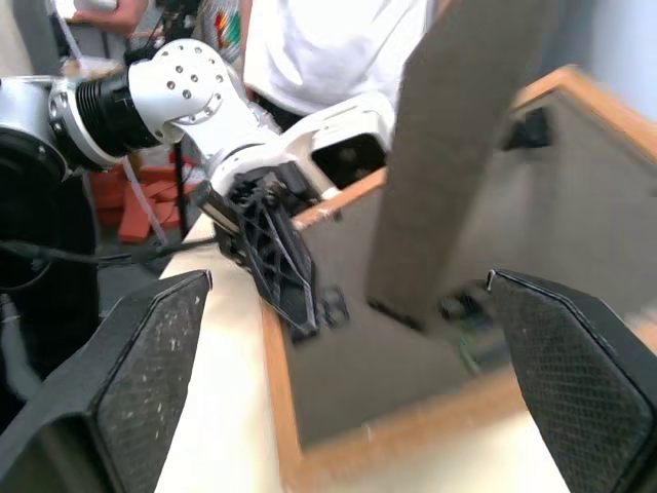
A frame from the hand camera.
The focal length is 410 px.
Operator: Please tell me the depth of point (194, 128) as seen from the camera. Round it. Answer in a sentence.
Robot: It's 28 centimetres away.
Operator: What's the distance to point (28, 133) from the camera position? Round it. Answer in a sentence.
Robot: It's about 27 centimetres away.
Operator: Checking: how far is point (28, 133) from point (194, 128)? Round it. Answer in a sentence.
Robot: It's about 11 centimetres.
